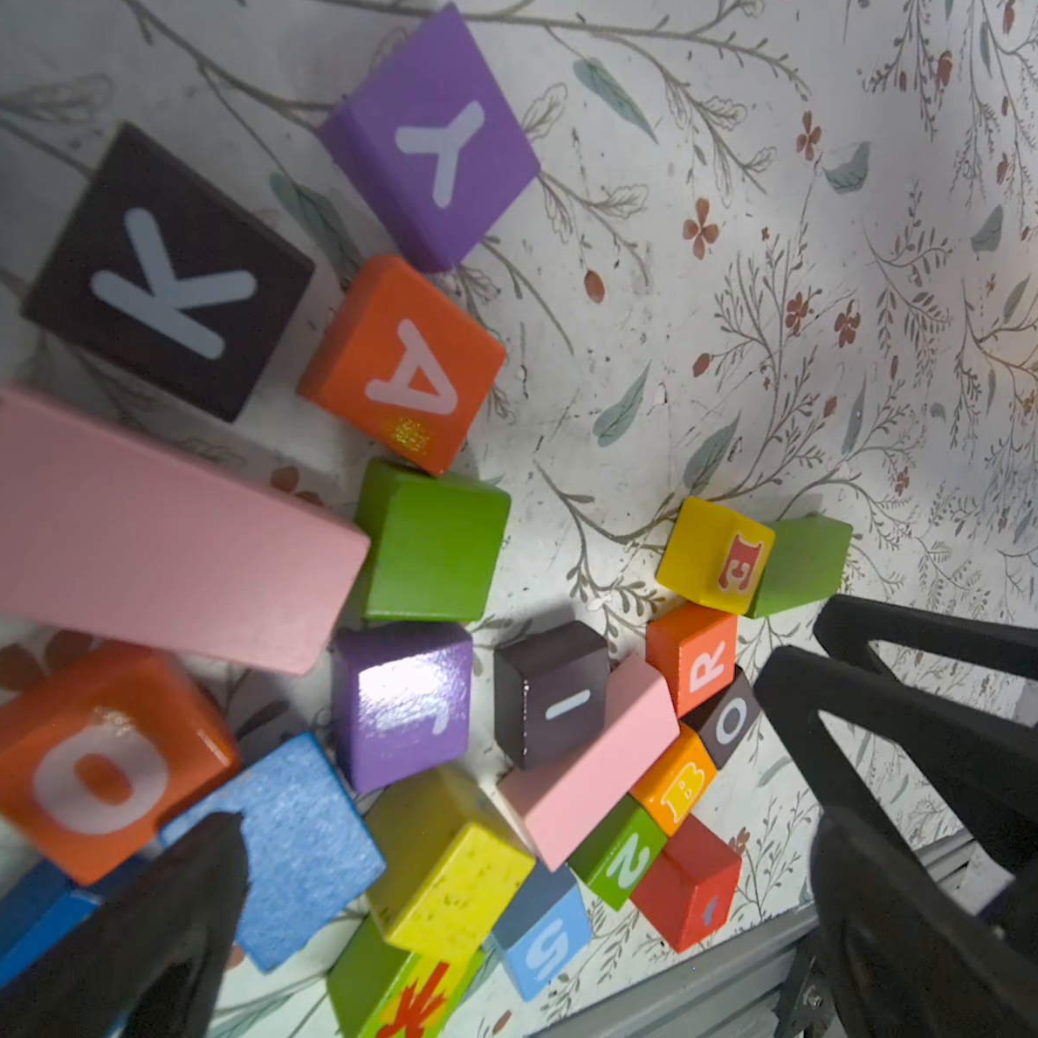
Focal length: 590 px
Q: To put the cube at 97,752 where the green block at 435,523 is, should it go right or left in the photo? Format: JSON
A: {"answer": "right"}
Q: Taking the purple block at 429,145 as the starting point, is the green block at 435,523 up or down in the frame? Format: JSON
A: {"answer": "down"}
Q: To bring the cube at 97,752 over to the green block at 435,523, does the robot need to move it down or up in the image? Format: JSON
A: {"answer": "up"}
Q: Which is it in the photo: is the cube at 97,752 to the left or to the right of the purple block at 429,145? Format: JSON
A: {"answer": "left"}
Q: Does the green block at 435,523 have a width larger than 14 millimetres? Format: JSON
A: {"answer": true}
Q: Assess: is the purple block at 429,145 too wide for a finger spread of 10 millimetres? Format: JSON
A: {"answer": true}
